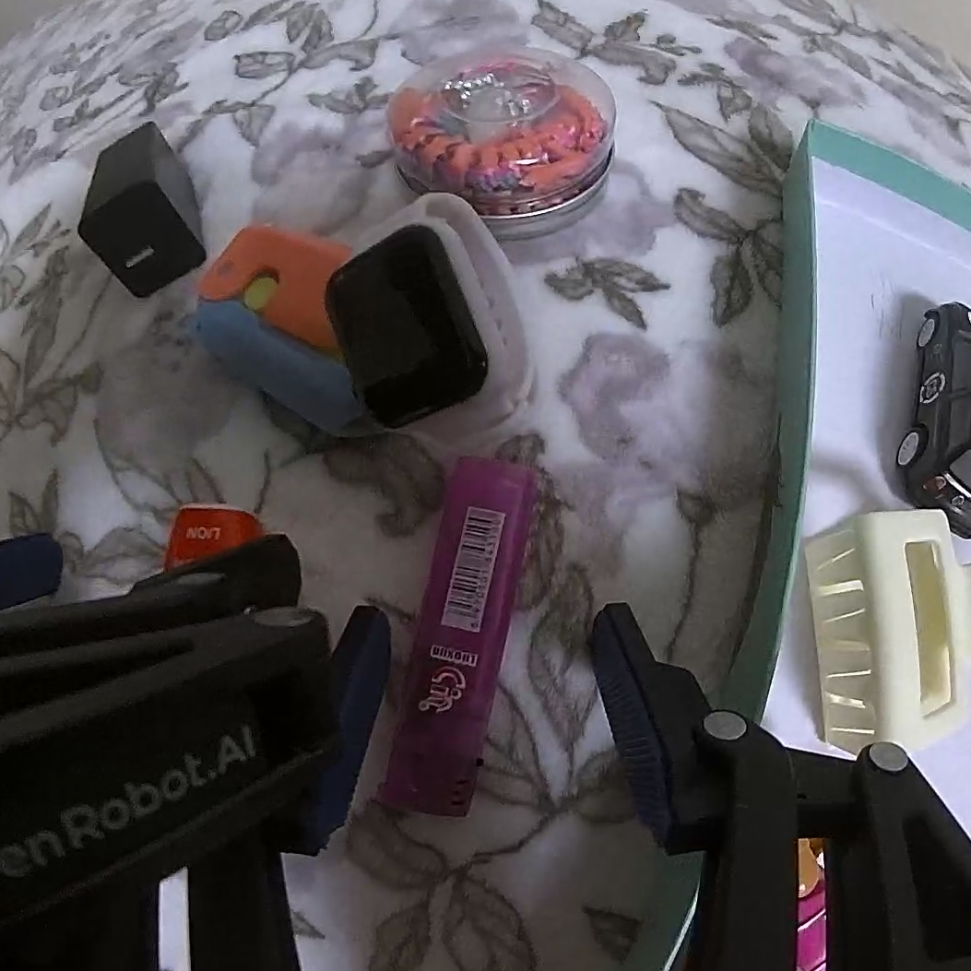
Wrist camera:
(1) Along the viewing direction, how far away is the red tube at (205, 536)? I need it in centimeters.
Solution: 11.8 centimeters
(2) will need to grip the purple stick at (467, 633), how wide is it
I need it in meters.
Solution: 0.019 meters
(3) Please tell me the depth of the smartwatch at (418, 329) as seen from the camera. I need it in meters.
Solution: 0.106 meters
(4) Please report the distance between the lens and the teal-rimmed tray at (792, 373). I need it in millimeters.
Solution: 123 millimeters
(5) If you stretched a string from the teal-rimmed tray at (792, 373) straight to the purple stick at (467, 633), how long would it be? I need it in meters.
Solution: 0.098 meters
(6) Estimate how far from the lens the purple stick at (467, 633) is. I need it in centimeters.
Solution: 11.6 centimeters
